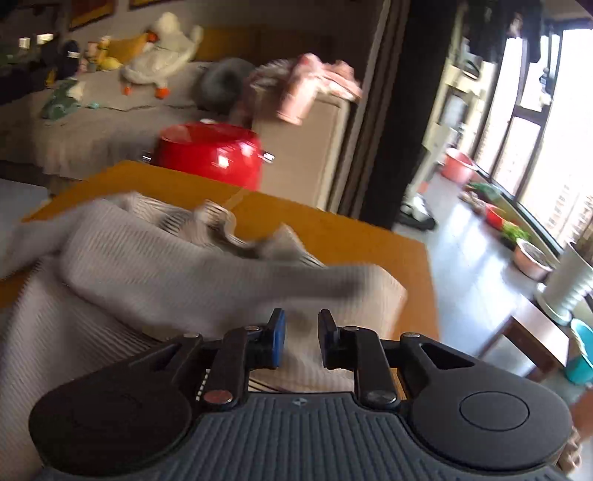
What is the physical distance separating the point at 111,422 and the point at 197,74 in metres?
1.571

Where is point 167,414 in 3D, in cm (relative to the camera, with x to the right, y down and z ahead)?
(-2.8, 3.5, 4.6)

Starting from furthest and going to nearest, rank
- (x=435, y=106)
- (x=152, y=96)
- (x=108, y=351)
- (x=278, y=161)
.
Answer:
(x=152, y=96) → (x=435, y=106) → (x=278, y=161) → (x=108, y=351)

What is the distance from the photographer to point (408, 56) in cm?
85.9

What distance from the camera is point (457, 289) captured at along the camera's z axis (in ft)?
3.758

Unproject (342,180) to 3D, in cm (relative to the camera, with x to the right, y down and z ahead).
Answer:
(15.0, -24.9, 94.7)

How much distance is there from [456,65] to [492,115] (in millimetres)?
2507

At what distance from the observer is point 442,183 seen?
2365mm

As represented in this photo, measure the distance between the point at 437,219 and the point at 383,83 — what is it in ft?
3.906

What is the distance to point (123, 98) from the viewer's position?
4.147ft

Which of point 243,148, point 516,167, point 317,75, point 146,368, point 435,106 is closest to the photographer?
point 146,368

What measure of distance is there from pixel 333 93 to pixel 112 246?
69.2 centimetres

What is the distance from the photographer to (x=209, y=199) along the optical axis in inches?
13.61

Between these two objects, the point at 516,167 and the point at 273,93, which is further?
the point at 516,167

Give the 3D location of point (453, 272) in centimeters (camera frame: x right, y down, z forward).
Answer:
(77.9, 11.1, 124.3)

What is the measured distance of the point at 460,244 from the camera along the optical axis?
1.486 metres

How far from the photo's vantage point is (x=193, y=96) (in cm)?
121.4

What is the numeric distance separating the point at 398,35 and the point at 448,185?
6.776 ft

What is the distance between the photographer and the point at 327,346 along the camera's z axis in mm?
97

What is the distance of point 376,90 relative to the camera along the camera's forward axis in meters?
0.763

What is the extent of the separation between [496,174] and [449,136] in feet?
6.466

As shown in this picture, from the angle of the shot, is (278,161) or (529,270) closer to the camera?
(278,161)

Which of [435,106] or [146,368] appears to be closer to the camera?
[146,368]
